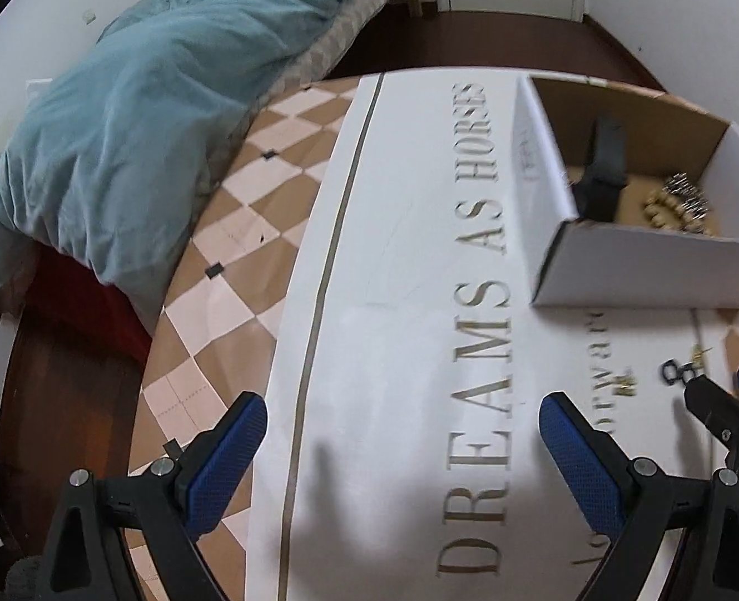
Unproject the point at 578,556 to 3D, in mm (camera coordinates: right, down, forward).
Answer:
(92, 120, 101)

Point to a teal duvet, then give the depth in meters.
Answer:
(148, 112), 0.191 meters

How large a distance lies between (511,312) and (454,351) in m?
0.037

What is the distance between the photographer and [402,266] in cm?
19.0

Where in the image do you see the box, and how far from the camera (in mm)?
(664, 274), 113 mm

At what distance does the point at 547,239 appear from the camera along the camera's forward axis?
124mm

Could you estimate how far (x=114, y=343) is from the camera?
45.3 cm

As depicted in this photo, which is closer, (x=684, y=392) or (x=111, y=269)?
(x=684, y=392)

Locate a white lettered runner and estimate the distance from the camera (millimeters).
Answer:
[426, 307], 176 millimeters

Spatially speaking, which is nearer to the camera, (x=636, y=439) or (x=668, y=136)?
(x=636, y=439)

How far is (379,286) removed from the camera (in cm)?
18.8

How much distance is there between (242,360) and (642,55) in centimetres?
180.9

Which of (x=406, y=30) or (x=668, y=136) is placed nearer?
(x=668, y=136)

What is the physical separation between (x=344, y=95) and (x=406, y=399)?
0.957ft

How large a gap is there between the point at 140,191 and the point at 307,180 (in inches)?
5.05

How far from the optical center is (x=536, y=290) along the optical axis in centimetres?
15.0

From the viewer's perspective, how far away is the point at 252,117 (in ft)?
1.034

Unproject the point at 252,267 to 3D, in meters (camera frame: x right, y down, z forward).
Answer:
(-0.076, -0.021, 0.213)

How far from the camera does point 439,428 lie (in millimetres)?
147

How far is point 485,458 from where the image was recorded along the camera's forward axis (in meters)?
0.136
